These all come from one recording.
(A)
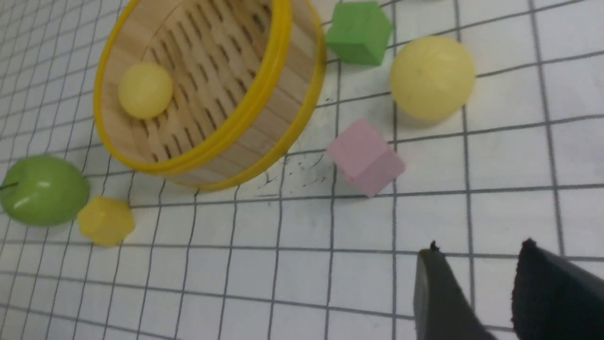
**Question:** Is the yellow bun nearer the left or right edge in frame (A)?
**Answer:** right

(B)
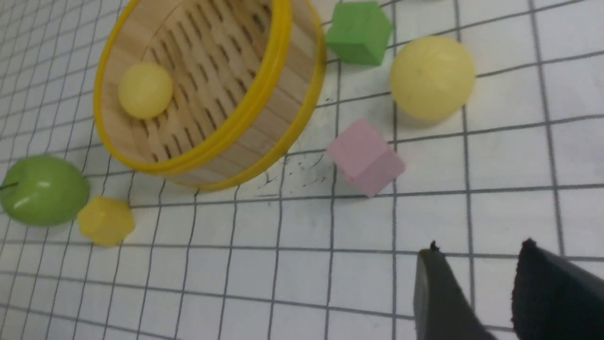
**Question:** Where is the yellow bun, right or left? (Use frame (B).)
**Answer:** right

